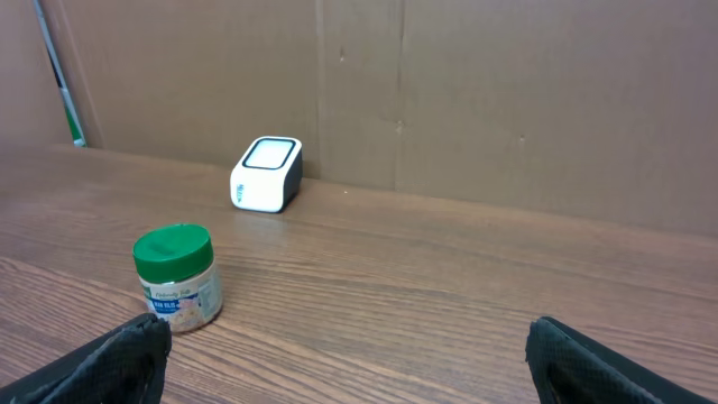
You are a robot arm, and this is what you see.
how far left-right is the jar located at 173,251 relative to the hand Left 16.1 centimeters.
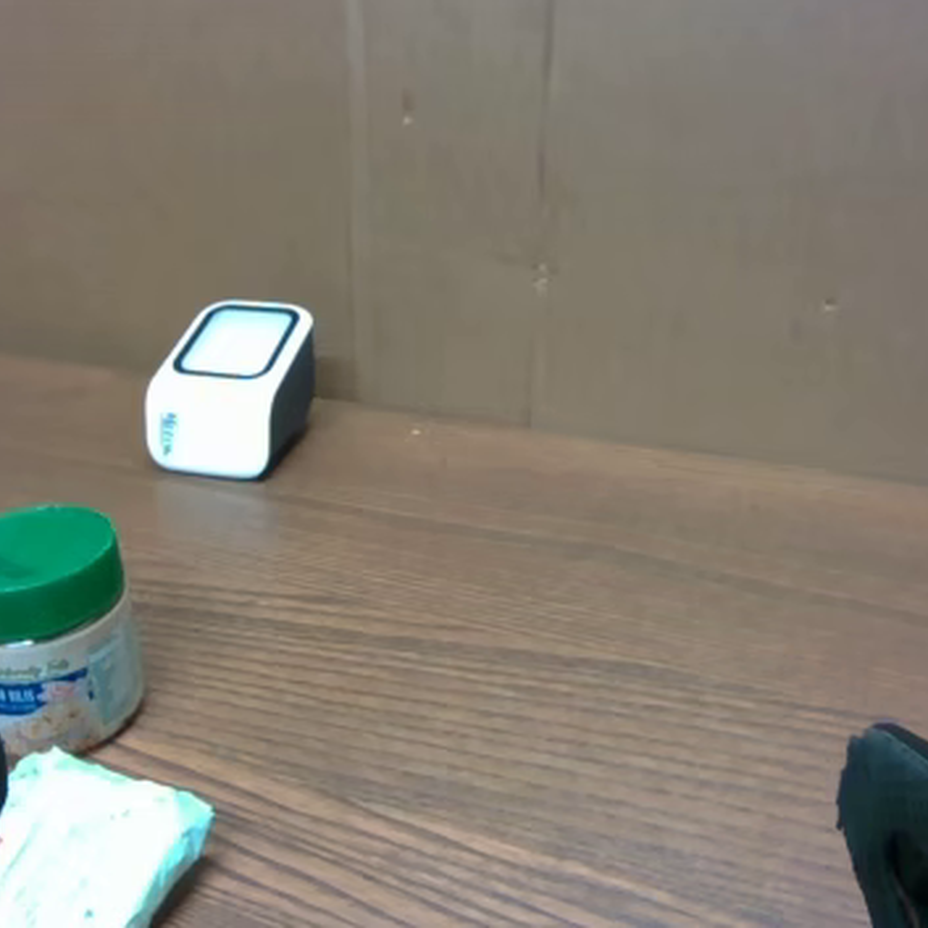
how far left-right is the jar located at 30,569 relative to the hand Left 15.5 centimeters.
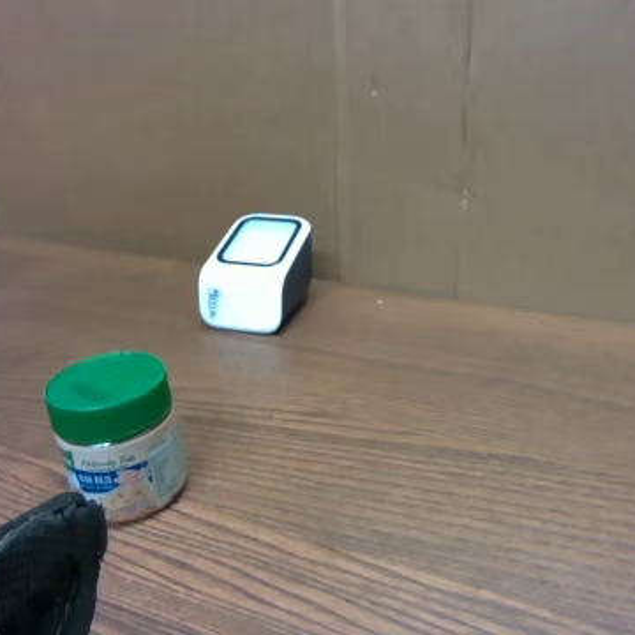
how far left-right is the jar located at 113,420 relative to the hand Left 15.5 centimeters.
